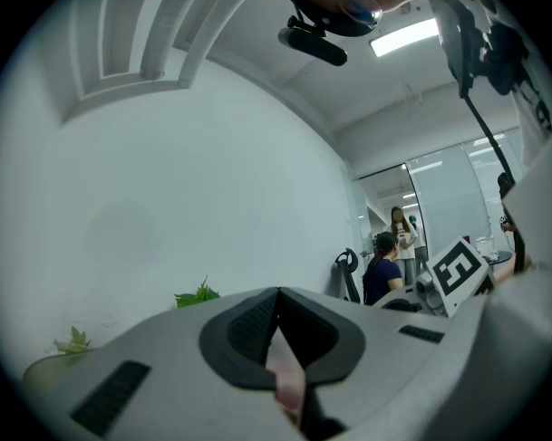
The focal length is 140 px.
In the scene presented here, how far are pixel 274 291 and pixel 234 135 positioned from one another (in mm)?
773

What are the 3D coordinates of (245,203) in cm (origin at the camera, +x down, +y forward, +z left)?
(-7.9, 61.1, 14.0)

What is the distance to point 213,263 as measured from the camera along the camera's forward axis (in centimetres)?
46.2

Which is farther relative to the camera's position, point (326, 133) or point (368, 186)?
point (368, 186)

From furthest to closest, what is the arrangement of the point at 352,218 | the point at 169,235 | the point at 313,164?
the point at 352,218
the point at 313,164
the point at 169,235

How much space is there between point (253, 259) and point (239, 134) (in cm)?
65.8

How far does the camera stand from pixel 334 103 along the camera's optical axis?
1852 millimetres

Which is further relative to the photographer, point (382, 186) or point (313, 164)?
point (382, 186)

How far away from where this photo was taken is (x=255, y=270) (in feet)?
1.890

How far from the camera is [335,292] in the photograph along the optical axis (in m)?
1.040

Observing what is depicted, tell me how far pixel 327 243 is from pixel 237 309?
1.108 m

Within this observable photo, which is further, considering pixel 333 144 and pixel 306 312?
pixel 333 144

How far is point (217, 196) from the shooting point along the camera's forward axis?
0.527 m

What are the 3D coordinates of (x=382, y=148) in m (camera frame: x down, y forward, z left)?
(-1.461, 2.170, -2.167)

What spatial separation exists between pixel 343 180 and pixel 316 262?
4.430 feet

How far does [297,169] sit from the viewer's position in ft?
3.230

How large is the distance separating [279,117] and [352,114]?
214.9cm

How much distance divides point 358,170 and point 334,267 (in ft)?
7.841

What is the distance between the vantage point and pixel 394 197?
3.355m

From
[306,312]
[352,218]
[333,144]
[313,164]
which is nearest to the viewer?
[306,312]

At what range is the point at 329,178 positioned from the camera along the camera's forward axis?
139.4 centimetres

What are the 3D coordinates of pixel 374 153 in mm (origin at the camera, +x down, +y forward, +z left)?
(-1380, 2278, -2019)

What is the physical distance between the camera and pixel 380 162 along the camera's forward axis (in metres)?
2.280
